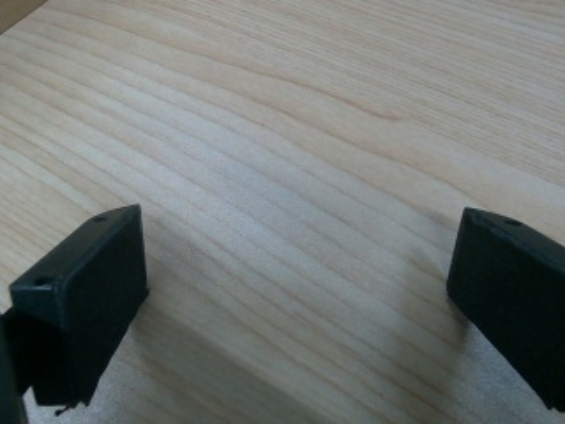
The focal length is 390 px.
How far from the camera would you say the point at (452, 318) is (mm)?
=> 108
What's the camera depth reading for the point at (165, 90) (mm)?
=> 147
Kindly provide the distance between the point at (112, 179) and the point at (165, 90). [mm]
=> 42
